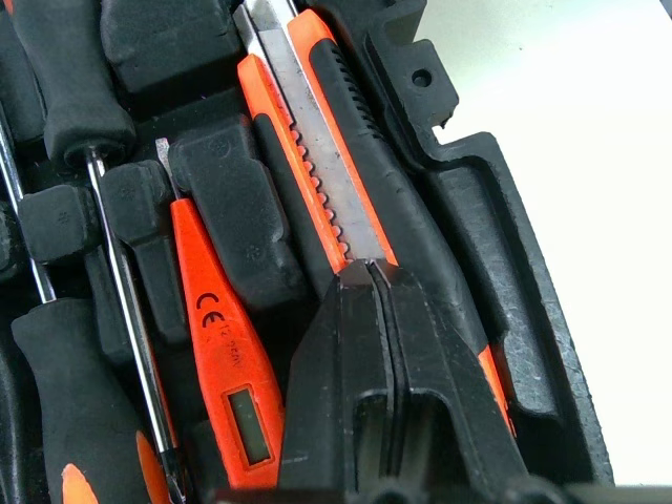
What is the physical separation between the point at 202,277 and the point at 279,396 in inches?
1.26

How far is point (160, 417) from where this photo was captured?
9.7cm

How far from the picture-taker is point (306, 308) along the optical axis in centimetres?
10.1

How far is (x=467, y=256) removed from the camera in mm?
96

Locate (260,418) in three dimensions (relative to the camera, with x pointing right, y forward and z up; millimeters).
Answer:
(-16, 89, -35)

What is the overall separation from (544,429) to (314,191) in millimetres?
74

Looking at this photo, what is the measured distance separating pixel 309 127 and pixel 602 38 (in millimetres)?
95

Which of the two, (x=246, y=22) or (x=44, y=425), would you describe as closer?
(x=44, y=425)

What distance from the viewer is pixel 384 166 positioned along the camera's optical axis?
9.4 cm

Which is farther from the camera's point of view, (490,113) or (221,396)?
(490,113)

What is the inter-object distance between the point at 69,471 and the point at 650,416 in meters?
0.142

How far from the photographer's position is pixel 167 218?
100mm

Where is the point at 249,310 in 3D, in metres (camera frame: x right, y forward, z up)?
(-0.020, 0.097, -0.013)

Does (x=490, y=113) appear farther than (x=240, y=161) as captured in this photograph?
Yes

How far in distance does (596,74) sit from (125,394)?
0.514 ft

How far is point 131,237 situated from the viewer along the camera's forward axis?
99 mm

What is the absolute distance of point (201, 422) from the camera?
0.325 feet

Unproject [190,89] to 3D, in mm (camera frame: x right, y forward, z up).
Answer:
(-40, 115, 46)

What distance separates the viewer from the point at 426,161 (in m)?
0.096

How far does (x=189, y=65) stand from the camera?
0.111m

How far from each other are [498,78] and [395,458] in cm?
10.9
